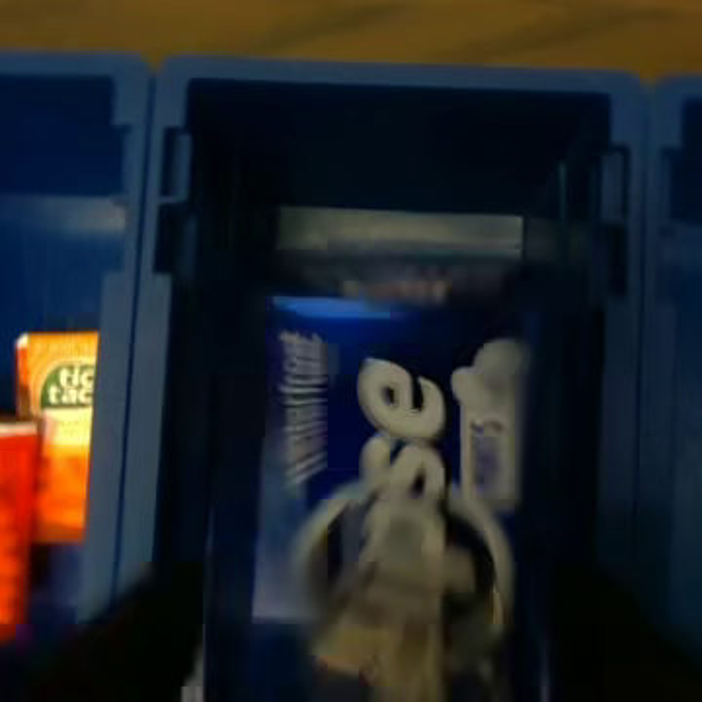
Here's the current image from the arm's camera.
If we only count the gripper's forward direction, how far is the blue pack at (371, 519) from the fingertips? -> ~6.3 centimeters
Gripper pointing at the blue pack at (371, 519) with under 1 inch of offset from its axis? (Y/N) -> N
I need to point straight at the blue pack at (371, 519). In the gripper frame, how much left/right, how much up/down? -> 0.6 centimeters left, 5.1 centimeters down
